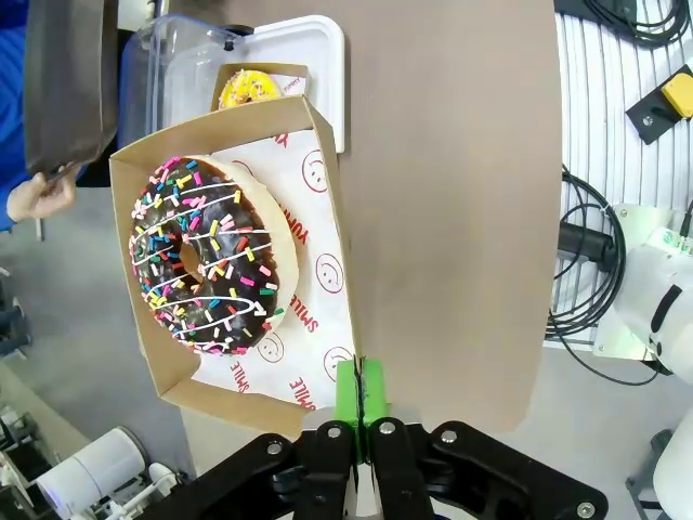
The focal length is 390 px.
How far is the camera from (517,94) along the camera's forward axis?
1.249ft

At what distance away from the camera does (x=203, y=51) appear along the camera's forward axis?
49.1 cm

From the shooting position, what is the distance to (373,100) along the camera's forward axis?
0.443 meters

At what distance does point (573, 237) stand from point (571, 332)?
5.50 inches

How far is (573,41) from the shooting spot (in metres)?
0.444

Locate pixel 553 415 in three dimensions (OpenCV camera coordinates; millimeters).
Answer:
(808, 582, 1297)

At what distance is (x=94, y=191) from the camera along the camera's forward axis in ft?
6.763

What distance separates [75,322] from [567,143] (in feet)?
10.297

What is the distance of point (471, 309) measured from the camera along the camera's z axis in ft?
1.495

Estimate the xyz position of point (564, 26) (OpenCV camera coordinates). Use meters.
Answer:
(0.326, -0.355, 0.441)

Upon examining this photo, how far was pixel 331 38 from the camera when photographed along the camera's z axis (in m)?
0.419

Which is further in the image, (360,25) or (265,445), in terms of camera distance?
(360,25)

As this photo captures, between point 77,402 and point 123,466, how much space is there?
3.212 ft

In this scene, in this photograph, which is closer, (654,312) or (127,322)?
(654,312)

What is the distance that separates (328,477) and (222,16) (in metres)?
0.620

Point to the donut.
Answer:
(206, 256)

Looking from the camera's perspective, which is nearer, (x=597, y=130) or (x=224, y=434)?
(x=597, y=130)

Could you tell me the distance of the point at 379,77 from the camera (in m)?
0.433
